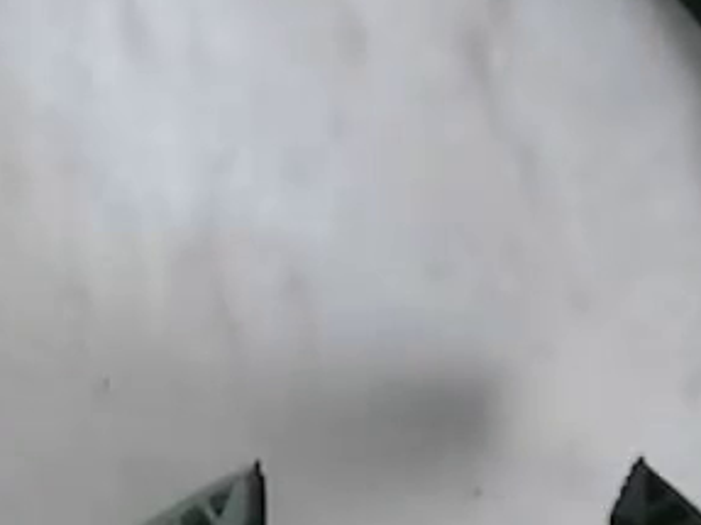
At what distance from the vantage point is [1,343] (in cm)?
15.1

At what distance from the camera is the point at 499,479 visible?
0.464 ft

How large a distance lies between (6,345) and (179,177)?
0.113 feet

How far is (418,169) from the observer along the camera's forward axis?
0.140 m

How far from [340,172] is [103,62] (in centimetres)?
3.5

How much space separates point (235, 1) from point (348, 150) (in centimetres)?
2.4

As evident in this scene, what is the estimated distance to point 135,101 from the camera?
0.145 m

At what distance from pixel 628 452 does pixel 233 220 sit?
5.9 cm

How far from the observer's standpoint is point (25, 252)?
149mm

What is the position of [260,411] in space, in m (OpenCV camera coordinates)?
(-0.012, 0.020, 0.146)

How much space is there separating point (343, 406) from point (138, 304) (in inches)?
1.21

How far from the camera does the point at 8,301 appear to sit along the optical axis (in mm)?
150

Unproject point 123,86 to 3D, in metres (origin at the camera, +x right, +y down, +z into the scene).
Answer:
(-0.030, -0.023, 0.145)

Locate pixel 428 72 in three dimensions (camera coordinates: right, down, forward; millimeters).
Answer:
(10, -24, 138)

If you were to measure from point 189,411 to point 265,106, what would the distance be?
4.2 cm

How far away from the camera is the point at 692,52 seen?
0.133 m

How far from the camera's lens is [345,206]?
142 millimetres

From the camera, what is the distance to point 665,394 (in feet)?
0.451
